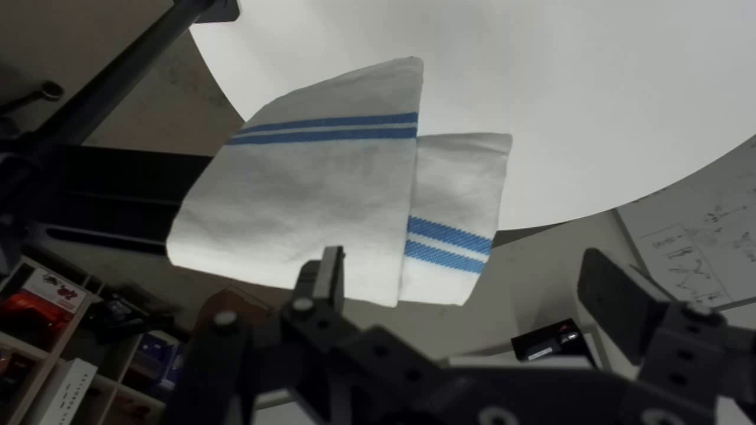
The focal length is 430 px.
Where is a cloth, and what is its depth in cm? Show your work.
Position in the image: (460, 172)
Edges: (444, 303), (465, 134)
Apparent span = sqrt((465 - 444)**2 + (303 - 134)**2) = 170 px
Physical span ~ 10.8 cm
Distance from the camera = focal length * physical span / apparent span = 430 * 10.8 / 170 = 27.3 cm
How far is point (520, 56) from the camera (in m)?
0.603
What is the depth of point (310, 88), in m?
0.362
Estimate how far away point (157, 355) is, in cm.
238.7
